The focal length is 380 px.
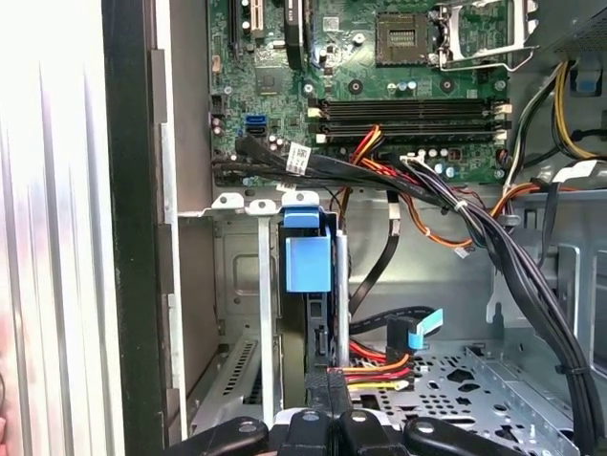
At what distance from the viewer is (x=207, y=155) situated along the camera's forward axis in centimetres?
31.0

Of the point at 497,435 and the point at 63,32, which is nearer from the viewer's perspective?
the point at 497,435

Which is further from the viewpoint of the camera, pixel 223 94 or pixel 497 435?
pixel 223 94

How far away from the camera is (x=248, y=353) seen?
29.8 cm

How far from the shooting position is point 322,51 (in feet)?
0.98

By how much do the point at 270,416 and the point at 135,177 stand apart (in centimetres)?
13.0

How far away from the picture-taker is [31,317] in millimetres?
347

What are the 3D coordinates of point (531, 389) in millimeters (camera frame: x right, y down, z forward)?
(161, 114, 265)

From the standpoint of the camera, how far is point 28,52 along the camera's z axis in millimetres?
328

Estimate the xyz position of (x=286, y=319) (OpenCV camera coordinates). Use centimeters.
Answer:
(-0.8, 4.5, 18.6)

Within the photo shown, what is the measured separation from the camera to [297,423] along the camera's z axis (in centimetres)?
10.3

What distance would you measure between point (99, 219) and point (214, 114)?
0.474 ft

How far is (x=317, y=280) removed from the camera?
180 millimetres

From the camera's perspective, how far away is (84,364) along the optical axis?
1.147 ft

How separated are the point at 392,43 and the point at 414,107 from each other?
5.6 cm

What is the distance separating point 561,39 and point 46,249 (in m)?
0.44

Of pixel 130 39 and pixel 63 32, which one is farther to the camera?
pixel 63 32

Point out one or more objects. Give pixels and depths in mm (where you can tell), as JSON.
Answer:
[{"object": "disk", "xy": [317, 319], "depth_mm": 186}, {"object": "blue-ended data wire", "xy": [416, 340]}, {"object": "motherboard", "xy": [381, 86], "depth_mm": 311}]
